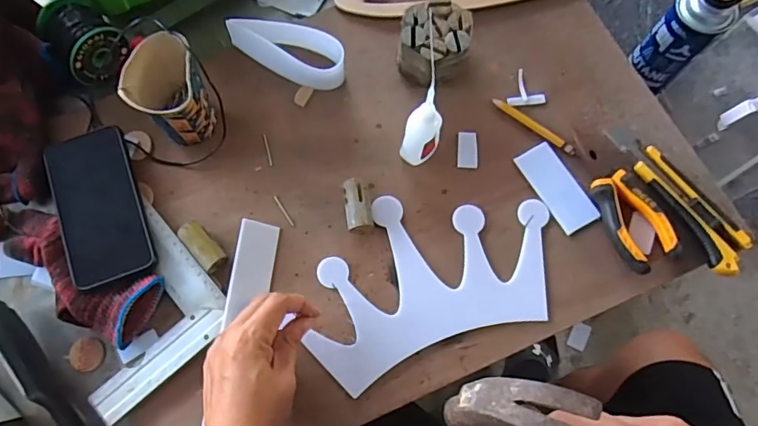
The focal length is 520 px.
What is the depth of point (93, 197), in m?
0.511
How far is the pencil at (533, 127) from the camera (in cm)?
53.3
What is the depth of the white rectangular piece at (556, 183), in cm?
51.8
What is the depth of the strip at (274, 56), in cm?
55.7
